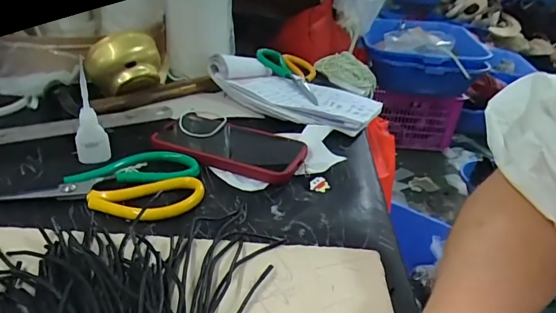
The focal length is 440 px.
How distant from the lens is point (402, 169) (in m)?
2.112

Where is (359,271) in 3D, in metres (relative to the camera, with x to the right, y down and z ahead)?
(0.060, 0.084, 0.322)

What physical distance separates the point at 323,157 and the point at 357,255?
0.176m

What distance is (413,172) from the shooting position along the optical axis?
208.3cm

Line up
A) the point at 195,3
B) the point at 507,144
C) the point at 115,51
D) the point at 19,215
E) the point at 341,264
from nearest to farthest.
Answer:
the point at 507,144 < the point at 341,264 < the point at 19,215 < the point at 115,51 < the point at 195,3

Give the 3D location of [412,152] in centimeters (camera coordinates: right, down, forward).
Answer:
(71.0, -2.3, 232.6)

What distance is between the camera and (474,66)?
2101 millimetres

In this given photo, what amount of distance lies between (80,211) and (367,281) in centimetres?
25.7

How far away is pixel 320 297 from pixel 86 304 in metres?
0.147

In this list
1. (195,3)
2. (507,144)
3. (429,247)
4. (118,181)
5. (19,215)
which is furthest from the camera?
(429,247)

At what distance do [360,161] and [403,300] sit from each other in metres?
0.199

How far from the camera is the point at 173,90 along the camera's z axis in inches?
23.97

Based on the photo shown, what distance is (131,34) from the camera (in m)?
0.566

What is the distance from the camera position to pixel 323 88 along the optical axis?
0.684 m

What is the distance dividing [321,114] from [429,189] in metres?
1.536

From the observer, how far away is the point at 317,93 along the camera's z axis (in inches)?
25.95

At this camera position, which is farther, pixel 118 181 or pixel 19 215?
pixel 118 181

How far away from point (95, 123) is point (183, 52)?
1.011ft

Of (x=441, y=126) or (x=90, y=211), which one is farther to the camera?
(x=441, y=126)

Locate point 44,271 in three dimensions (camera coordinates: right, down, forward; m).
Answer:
(-0.149, 0.073, 0.280)

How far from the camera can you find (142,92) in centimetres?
57.0

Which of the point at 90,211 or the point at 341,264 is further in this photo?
the point at 90,211

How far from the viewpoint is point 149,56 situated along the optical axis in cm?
57.0
